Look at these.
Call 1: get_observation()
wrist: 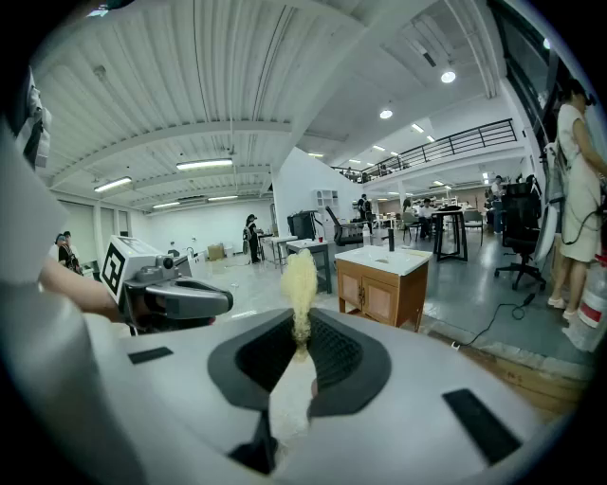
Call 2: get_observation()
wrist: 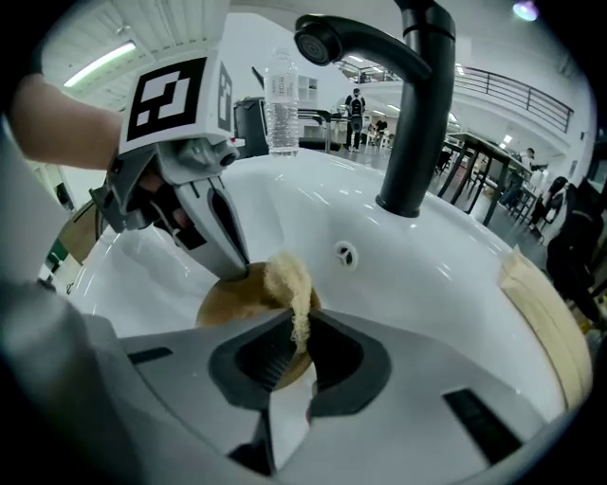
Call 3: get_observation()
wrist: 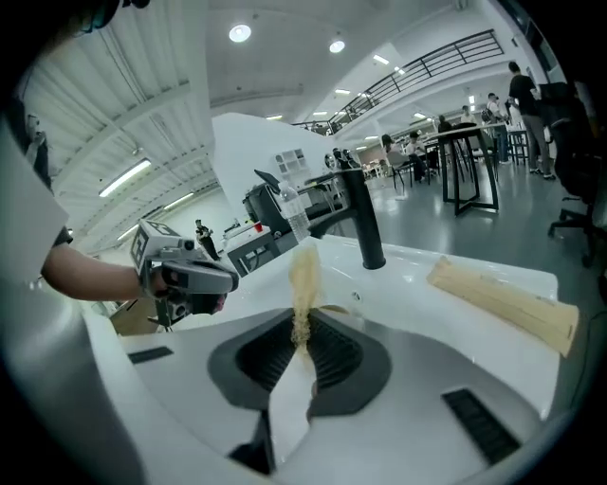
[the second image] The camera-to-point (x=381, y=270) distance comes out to 0.10 m.
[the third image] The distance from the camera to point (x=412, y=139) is 2.57 m.
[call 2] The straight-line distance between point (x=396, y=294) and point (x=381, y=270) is 0.02 m.
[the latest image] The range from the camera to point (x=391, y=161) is 2.40 m.
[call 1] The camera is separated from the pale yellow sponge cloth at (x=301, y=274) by 0.12 m.
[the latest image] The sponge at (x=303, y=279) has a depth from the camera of 0.12 m.
